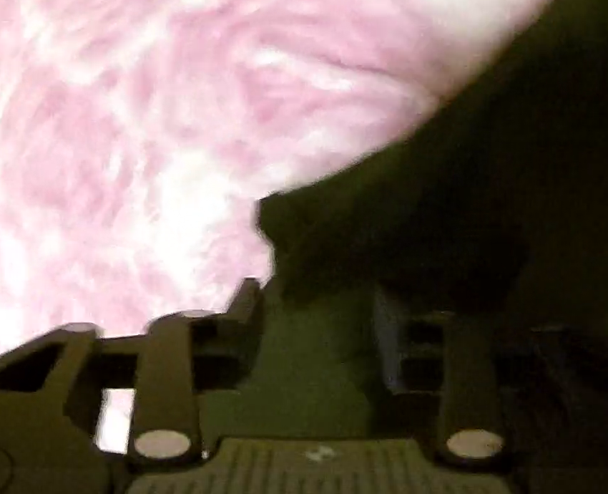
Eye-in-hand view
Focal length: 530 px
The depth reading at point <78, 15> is 269 millimetres.
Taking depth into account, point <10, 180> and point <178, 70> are 130 millimetres apart.
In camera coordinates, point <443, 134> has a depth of 178 millimetres.
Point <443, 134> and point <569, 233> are 57 millimetres apart.
